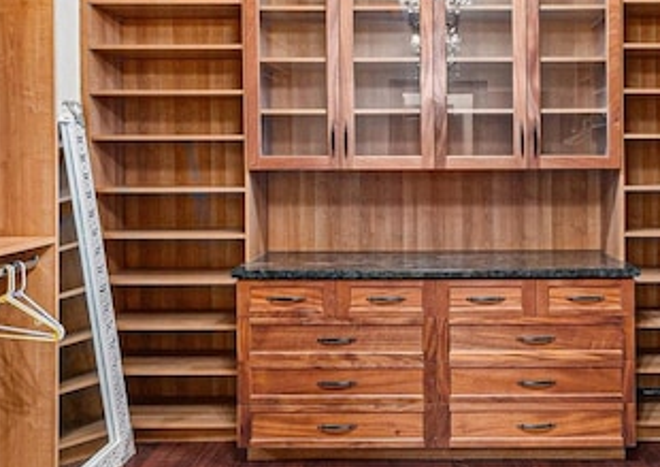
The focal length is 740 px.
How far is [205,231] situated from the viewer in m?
3.86

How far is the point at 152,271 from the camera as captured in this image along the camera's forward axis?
3.86 m

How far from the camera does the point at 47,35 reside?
8.05 ft

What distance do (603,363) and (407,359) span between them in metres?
0.84

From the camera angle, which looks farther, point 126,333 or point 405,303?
point 126,333

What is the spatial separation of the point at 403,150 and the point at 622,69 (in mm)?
1078

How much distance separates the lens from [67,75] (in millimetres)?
3498

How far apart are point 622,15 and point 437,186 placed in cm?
121

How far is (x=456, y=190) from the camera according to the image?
3.73 meters

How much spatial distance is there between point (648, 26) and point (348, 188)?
1.73m

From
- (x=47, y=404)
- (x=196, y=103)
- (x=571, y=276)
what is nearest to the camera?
(x=47, y=404)

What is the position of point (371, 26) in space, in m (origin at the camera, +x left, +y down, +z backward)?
(-0.20, -0.97, -3.46)

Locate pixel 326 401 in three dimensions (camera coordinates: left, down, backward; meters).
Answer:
(0.00, 0.72, -3.25)

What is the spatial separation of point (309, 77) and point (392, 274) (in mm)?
1045

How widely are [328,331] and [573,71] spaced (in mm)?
1639

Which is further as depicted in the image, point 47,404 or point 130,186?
point 130,186

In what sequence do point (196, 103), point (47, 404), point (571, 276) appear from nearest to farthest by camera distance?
point (47, 404) → point (571, 276) → point (196, 103)

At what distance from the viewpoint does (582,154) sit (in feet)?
11.0

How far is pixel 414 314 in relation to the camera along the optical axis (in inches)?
125

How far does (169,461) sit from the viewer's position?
3442mm

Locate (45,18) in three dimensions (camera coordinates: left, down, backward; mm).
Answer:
(871, -674, -2440)

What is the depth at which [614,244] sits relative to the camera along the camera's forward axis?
3.40m

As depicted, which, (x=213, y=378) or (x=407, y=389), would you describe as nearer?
(x=407, y=389)
